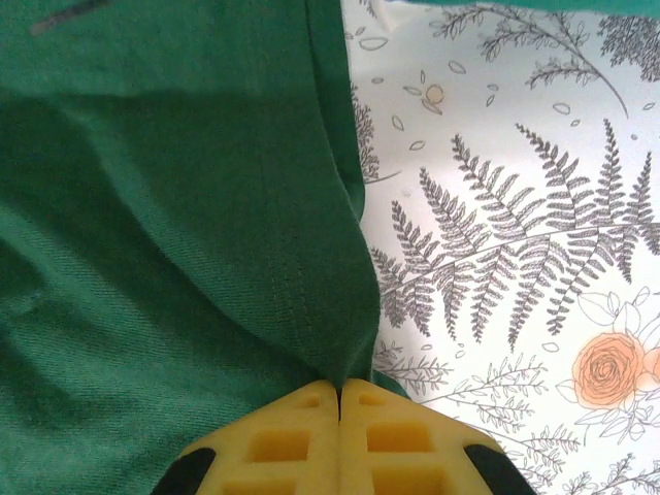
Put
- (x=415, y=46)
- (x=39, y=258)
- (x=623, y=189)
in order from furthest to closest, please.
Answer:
(x=623, y=189)
(x=415, y=46)
(x=39, y=258)

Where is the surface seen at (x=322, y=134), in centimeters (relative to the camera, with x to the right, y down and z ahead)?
(-0.4, -4.1, 14.5)

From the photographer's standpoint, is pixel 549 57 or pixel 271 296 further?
pixel 549 57

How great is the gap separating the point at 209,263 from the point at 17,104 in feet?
0.29

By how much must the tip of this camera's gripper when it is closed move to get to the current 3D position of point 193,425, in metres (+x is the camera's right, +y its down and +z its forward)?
(-0.048, 0.024, 0.040)

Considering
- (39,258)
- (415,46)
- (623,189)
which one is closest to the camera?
(39,258)

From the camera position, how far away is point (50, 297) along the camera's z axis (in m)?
0.13

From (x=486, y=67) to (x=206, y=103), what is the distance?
0.11m

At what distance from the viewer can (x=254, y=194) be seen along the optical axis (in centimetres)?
14.0

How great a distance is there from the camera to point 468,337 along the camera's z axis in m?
0.18

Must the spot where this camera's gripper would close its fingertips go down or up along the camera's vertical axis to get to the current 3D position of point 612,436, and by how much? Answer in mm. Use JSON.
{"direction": "down", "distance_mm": 62}

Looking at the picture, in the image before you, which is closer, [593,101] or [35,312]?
[35,312]

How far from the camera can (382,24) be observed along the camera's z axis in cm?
15.6

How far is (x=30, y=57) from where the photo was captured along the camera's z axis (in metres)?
0.14

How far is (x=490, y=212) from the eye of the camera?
175 mm

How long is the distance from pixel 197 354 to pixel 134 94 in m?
0.10

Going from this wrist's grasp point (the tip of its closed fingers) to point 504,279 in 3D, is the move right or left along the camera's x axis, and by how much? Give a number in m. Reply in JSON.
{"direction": "right", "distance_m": 0.076}

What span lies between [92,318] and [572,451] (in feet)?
0.75

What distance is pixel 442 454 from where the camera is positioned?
2.40 inches

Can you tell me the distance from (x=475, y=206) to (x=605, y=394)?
0.12 metres

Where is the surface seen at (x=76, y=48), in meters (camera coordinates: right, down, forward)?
(-0.090, -0.069, 0.139)

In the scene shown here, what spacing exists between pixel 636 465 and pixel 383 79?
235 mm

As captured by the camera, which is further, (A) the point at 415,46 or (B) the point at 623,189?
(B) the point at 623,189

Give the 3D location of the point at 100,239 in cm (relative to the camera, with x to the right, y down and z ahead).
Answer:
(-7.9, -0.3, 13.6)

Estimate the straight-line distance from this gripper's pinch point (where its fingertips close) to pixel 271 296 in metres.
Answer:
0.05

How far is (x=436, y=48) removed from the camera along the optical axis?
161 mm

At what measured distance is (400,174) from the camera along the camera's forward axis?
6.54 inches
